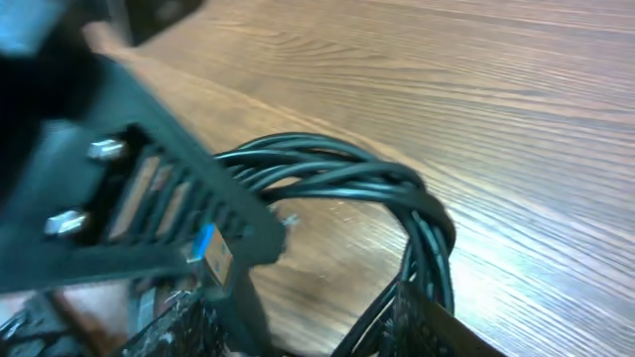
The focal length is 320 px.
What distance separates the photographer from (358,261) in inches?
12.74

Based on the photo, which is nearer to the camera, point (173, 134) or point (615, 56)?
point (173, 134)

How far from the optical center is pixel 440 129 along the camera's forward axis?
0.355m

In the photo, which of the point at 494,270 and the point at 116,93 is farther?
the point at 494,270

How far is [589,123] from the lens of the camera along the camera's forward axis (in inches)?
12.14

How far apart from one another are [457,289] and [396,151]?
15.3 centimetres

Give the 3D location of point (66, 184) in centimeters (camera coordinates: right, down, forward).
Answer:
(-6.2, 0.2, 7.9)

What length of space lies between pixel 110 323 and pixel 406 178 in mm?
426

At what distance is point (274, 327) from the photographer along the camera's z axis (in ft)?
1.062

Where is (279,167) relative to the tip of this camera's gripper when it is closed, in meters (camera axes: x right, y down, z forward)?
(-0.013, -0.038, 0.023)

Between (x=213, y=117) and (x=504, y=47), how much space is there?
0.389 m

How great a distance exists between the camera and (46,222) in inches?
3.01

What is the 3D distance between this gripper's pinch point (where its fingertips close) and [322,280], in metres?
0.243

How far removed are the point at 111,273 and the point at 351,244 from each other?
0.885ft

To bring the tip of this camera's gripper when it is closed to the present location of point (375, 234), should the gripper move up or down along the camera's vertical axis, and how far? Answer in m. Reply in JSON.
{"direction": "down", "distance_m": 0.024}

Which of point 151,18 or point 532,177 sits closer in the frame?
point 151,18

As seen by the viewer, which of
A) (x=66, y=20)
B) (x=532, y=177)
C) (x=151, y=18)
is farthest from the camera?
(x=532, y=177)

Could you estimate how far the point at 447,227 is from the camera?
0.118 metres

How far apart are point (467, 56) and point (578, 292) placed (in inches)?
10.64

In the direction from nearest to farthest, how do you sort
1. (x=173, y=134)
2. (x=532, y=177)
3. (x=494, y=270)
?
1. (x=173, y=134)
2. (x=494, y=270)
3. (x=532, y=177)

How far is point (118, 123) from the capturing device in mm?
86

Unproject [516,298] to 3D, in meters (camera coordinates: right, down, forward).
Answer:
(0.171, 0.104, 0.270)

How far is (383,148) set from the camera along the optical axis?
36.7cm

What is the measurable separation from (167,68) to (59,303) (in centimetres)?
39.0

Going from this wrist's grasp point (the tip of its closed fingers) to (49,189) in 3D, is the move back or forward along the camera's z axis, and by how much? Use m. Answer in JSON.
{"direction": "back", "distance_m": 0.018}

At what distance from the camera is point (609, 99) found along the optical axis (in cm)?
31.2

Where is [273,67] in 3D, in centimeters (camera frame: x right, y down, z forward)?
(-6.1, -16.2, 47.7)
